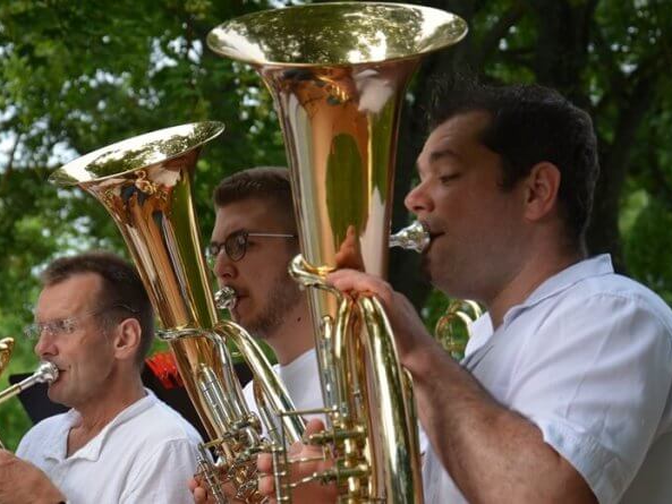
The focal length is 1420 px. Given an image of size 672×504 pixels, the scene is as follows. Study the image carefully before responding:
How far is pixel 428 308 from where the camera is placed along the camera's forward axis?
13634mm

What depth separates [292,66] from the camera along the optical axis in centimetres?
270

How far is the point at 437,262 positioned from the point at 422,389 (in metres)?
0.31

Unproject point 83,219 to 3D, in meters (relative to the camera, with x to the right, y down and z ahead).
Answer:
(-2.34, -0.30, 13.02)

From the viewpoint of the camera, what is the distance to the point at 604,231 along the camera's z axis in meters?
9.99

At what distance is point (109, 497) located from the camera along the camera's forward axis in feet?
12.9

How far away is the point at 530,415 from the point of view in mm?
2610

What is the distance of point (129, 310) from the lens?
4.38 m

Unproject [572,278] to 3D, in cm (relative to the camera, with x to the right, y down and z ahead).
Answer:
(46, 5, 281)

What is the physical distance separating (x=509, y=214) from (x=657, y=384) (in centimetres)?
45

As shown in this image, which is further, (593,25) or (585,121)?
(593,25)

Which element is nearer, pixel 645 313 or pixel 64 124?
pixel 645 313

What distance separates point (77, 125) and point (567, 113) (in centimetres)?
912

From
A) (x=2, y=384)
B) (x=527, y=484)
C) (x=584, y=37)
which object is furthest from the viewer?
(x=2, y=384)

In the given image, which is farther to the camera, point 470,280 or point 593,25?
point 593,25

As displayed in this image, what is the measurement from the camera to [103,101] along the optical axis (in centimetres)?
1172

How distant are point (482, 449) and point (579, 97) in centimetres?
758

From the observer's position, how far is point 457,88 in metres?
3.02

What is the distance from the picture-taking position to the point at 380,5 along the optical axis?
2.84m

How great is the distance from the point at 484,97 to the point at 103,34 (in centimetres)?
663

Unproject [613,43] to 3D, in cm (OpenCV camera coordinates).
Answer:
(230, -173, 1195)

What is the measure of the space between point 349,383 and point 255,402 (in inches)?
38.8

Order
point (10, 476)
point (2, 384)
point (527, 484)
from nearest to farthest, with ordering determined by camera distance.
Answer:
1. point (527, 484)
2. point (10, 476)
3. point (2, 384)
